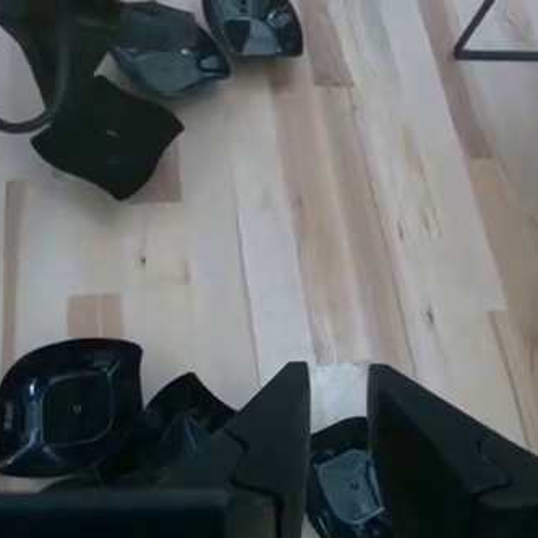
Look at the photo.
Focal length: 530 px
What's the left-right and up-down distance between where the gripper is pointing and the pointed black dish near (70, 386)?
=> left: 6.0 inches and down: 4.8 inches
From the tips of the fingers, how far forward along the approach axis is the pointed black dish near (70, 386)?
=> 8.0 inches
